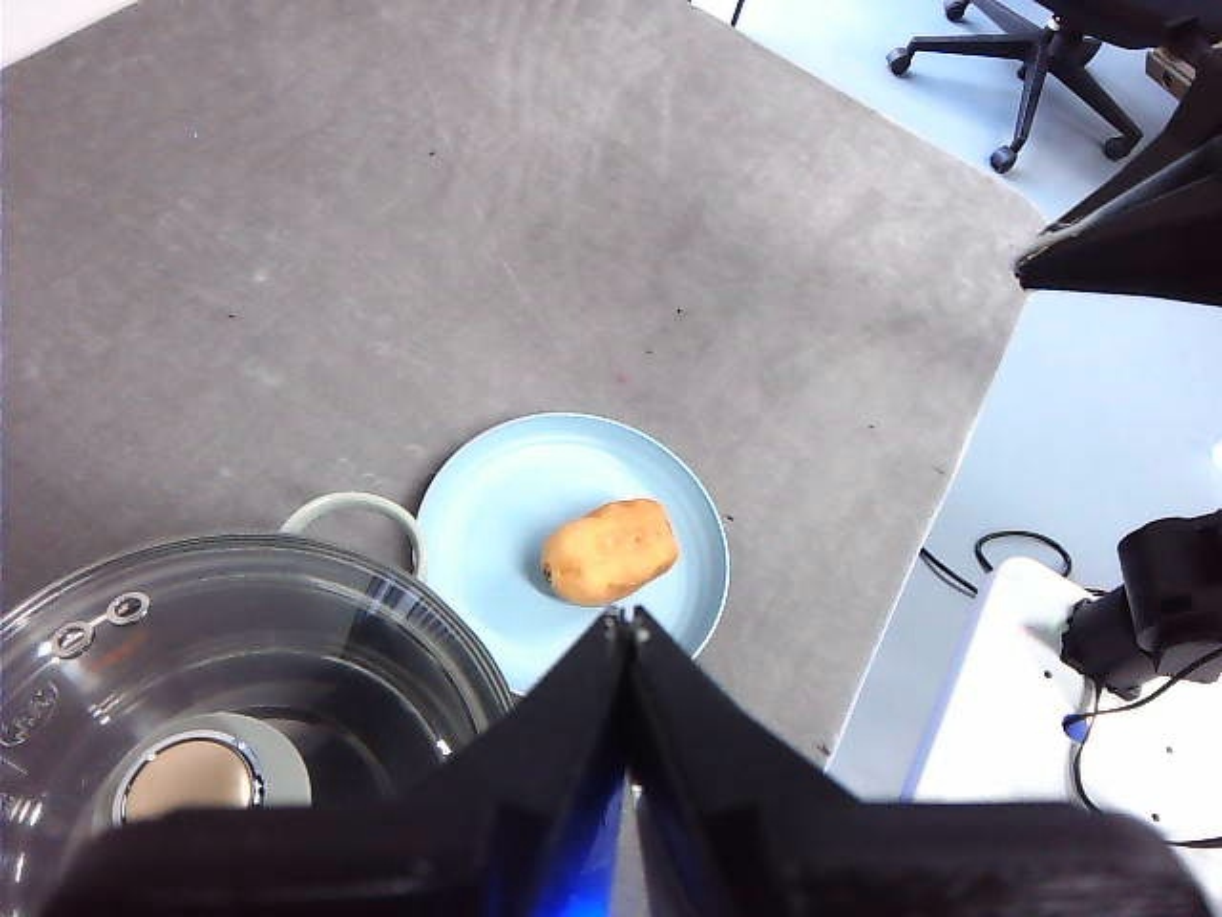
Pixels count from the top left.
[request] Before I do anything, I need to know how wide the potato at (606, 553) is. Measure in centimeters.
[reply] 5.8 centimeters
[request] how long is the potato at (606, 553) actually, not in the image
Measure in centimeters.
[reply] 8.8 centimeters
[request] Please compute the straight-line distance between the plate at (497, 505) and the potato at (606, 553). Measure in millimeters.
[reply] 90 millimeters
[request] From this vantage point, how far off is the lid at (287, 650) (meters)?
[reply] 0.398 meters
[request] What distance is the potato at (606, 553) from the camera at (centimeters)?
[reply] 52.6 centimeters
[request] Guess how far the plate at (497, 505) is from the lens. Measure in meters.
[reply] 0.571 meters
